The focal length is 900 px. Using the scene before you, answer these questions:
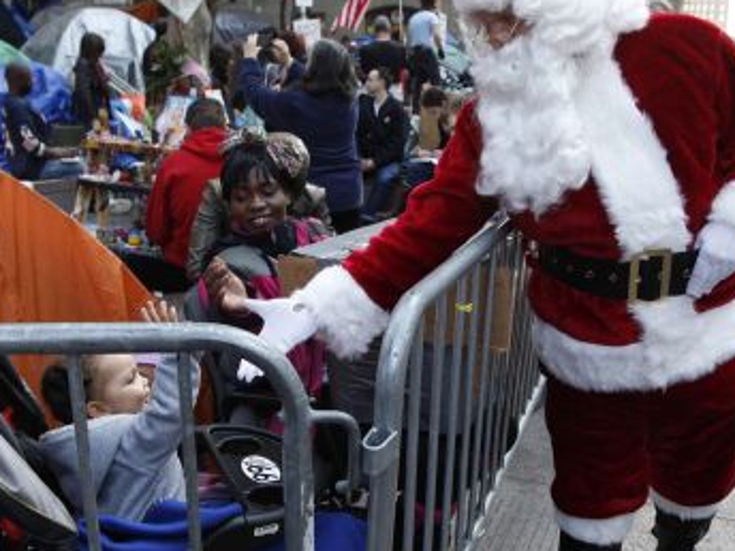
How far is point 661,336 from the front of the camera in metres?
2.32

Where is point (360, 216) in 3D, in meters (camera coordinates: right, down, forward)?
(-0.04, -0.41, 6.75)

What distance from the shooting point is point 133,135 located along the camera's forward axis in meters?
10.4

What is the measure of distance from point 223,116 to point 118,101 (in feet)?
16.8

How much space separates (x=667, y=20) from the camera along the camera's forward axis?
2.36 metres

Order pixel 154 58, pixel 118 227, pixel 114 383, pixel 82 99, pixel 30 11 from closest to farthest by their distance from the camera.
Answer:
pixel 114 383
pixel 118 227
pixel 82 99
pixel 154 58
pixel 30 11

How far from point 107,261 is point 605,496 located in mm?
2439

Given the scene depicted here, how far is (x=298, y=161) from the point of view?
160 inches

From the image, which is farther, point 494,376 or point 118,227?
point 118,227

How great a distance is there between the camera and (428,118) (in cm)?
1049

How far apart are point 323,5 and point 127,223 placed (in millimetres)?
35417

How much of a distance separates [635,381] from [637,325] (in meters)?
0.15

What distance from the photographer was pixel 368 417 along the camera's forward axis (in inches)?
119

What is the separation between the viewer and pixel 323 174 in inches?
251

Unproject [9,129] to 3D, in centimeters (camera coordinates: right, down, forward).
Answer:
(-351, -140, 962)

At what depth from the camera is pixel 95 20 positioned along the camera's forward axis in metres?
18.9

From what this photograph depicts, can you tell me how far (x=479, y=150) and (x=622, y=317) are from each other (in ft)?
1.90

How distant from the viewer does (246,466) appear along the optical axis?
94.5 inches

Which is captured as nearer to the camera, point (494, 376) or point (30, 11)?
point (494, 376)

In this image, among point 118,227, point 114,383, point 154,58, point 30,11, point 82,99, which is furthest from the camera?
point 30,11

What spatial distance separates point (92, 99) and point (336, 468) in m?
9.77

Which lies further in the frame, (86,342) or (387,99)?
(387,99)

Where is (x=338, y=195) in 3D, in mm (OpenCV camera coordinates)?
(-179, -530, 6404)
